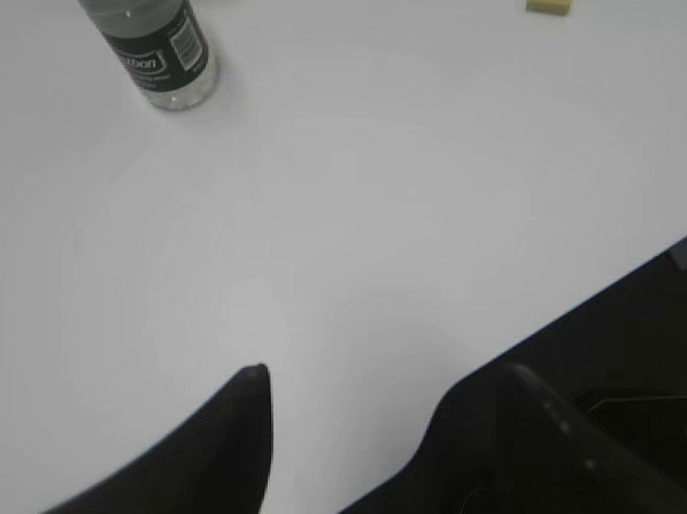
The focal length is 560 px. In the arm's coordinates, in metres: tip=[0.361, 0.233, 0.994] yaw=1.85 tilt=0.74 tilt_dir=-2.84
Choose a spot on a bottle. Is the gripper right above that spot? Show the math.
Bottle: pixel (156, 39)
Where the gripper would land: (381, 456)
Error right in the image ≈ -0.138 m
Error up in the image ≈ 0.238 m
Image right, in the arm's axes = (cos(yaw), sin(yaw)) = (cos(1.85), sin(1.85)) = (-0.276, 0.961)
Image up, in the arm's axes = (-sin(yaw), cos(yaw)) = (-0.961, -0.276)
Move = error right · image right + error up · image up = -0.138 · (-0.276, 0.961) + 0.238 · (-0.961, -0.276) = (-0.191, -0.198) m
New position = tip + move = (0.361, 0.233) + (-0.191, -0.198) = (0.170, 0.035) m
Length of the move = √((-0.191)² + (-0.198)²) = 0.275 m
Lined up (within 0.02 m)? 0.275 ≥ 0.02, so no
